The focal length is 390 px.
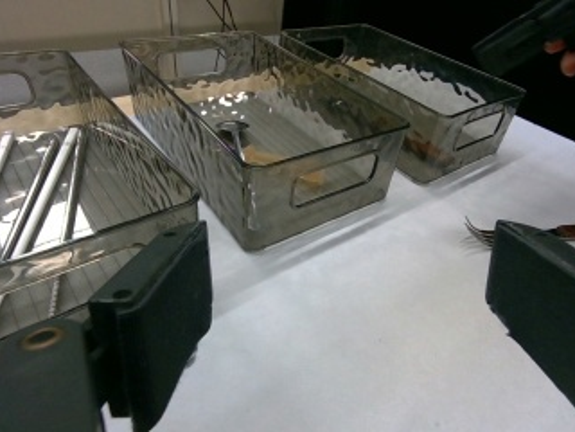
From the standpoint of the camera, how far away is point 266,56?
45.7cm

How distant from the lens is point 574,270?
0.070 m

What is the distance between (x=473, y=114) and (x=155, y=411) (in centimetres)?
36.9

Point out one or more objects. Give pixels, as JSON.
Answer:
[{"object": "fork", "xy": [566, 233]}]

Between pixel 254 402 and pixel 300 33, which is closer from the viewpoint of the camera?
pixel 254 402

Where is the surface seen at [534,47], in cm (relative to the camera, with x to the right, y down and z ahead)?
(18.5, -12.6, 27.6)

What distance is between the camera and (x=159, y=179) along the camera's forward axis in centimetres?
26.4

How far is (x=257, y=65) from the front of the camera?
0.482 m

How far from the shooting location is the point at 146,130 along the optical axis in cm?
41.7

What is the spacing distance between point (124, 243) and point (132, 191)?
0.460ft

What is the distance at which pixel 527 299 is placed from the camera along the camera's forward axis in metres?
0.081

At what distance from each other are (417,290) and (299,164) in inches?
4.91

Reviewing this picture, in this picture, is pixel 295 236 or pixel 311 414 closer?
pixel 311 414

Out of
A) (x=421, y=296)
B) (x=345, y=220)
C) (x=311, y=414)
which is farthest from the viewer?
(x=345, y=220)

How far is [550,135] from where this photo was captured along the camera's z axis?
19.70 inches

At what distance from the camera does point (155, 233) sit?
0.211m

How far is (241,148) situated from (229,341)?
0.210m

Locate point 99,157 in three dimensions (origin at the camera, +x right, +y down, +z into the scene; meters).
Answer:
(-0.167, -0.053, 0.364)
